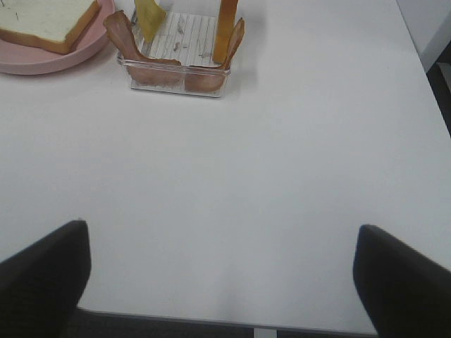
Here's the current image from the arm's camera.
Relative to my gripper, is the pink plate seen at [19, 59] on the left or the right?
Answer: With respect to the fingers, the pink plate seen at [19, 59] is located on the left.
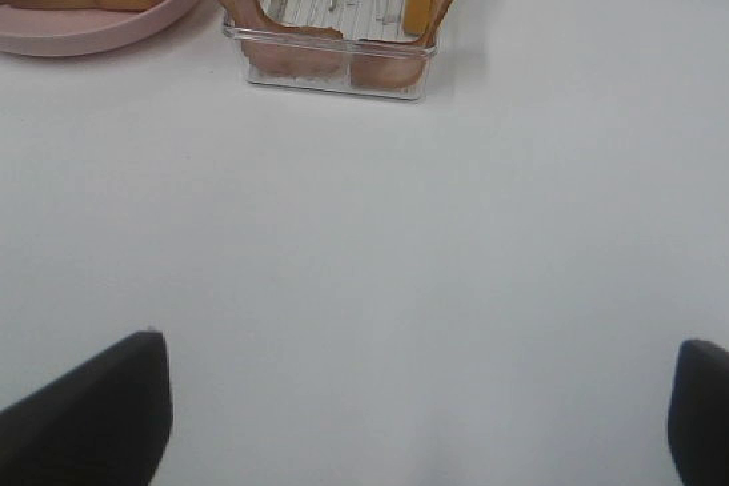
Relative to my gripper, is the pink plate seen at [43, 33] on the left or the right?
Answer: With respect to the fingers, the pink plate seen at [43, 33] is located on the left.
